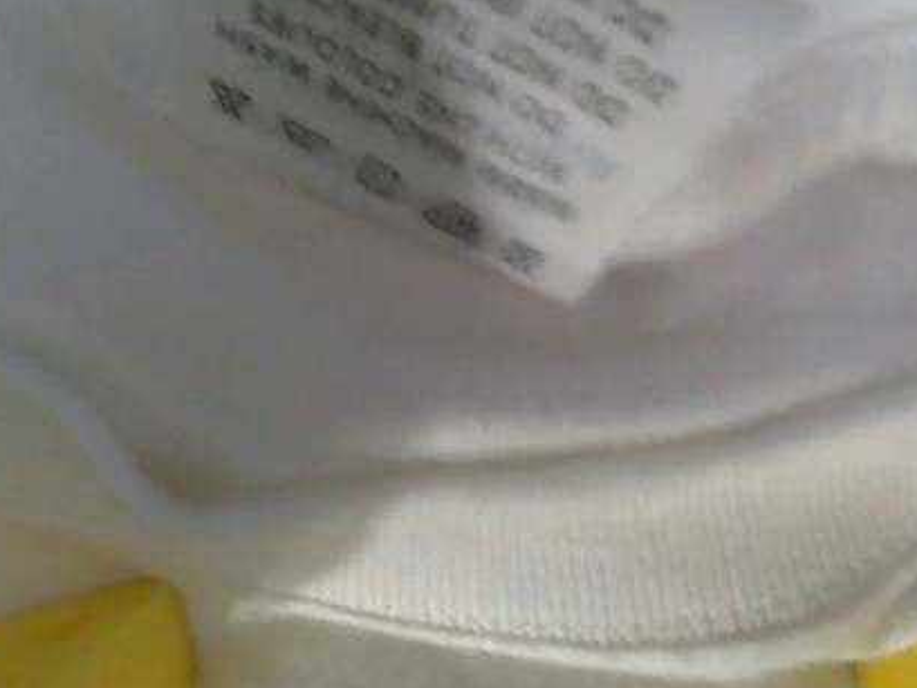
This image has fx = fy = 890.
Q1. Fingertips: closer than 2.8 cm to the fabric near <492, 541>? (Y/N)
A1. Y.

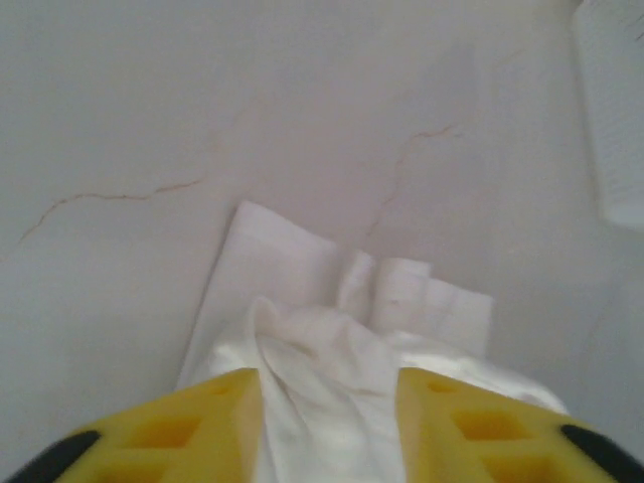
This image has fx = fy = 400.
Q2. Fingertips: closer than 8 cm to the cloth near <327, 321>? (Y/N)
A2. N.

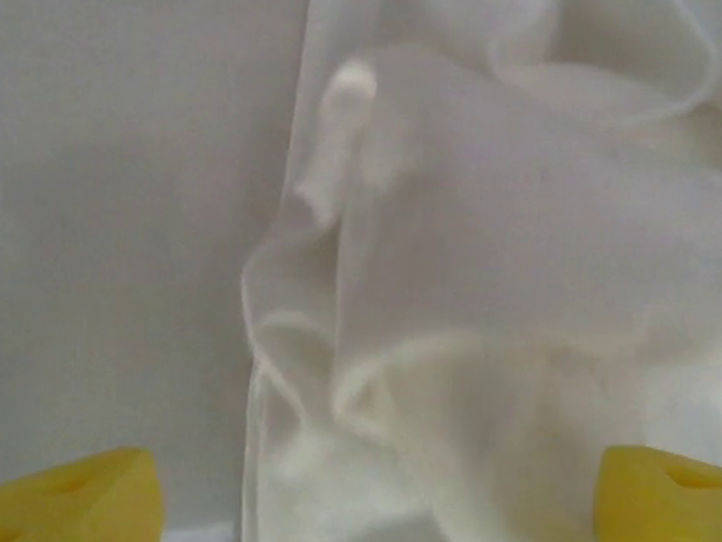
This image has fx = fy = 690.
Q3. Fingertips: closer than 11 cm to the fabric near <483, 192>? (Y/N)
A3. Y.

